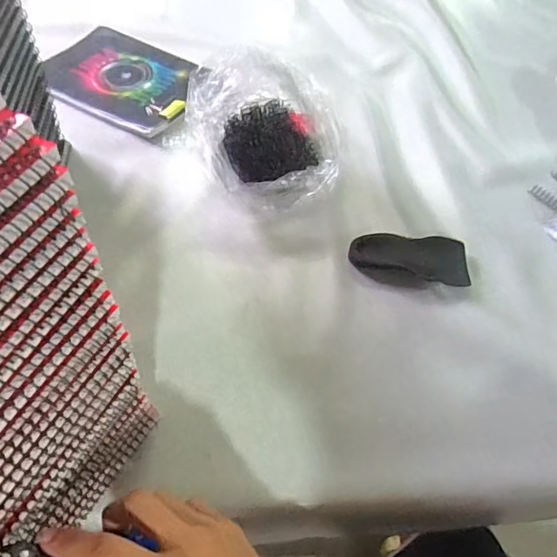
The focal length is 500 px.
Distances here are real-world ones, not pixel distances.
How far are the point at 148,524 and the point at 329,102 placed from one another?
0.536 m

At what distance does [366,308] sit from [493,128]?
13.53 inches

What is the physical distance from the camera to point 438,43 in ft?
2.416

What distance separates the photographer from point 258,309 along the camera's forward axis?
1.522 feet

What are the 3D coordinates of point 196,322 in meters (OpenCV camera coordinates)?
(-0.075, 0.040, 0.459)

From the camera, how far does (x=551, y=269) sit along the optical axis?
19.83 inches

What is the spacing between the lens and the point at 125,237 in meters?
0.511

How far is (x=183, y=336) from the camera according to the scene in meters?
0.450

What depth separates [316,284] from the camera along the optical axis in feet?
1.612

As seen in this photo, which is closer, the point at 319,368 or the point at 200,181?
the point at 319,368

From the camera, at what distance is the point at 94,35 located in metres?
0.706

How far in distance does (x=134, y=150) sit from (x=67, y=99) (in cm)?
12.4

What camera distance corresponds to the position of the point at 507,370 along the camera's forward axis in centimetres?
44.3

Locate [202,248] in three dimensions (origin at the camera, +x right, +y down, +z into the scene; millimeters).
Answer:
(-78, -30, 512)

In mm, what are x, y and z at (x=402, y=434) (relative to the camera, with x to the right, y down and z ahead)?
(102, 129, 409)

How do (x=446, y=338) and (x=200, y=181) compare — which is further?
(x=200, y=181)

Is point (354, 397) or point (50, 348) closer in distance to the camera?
point (50, 348)

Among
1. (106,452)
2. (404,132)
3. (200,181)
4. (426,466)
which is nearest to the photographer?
(106,452)

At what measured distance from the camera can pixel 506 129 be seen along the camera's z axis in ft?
2.135

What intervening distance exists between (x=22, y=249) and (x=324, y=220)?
0.384 meters

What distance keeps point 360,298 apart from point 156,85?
0.392 m

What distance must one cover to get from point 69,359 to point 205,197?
0.320 meters

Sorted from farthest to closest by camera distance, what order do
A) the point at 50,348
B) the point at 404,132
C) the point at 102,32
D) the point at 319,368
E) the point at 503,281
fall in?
the point at 102,32
the point at 404,132
the point at 503,281
the point at 319,368
the point at 50,348
